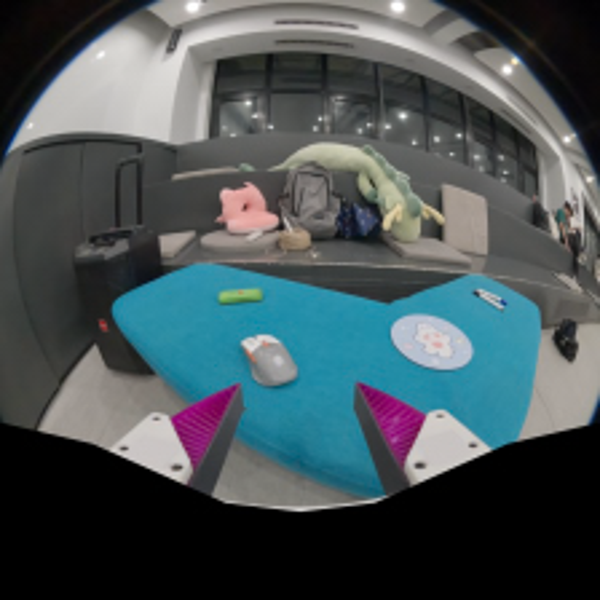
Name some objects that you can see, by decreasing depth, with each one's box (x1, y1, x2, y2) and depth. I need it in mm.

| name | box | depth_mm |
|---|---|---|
| gray seat cushion | [442, 185, 487, 254] | 1281 |
| pink plush pillow | [217, 182, 279, 233] | 1274 |
| dark blue bag | [338, 198, 380, 238] | 1232 |
| gray backpack | [279, 161, 340, 238] | 1181 |
| gray seat cushion | [380, 233, 471, 268] | 1105 |
| gray seat cushion | [201, 230, 279, 254] | 1101 |
| green dragon plush toy | [271, 142, 445, 241] | 1060 |
| gray seat cushion | [158, 230, 196, 257] | 1052 |
| beige woven basket | [279, 228, 311, 249] | 1039 |
| blue and white marker | [474, 289, 509, 311] | 619 |
| green cylindrical object | [220, 289, 262, 305] | 574 |
| black suitcase | [75, 155, 163, 375] | 562 |
| round blue mouse pad | [391, 313, 474, 370] | 437 |
| gray computer mouse | [241, 335, 297, 386] | 346 |

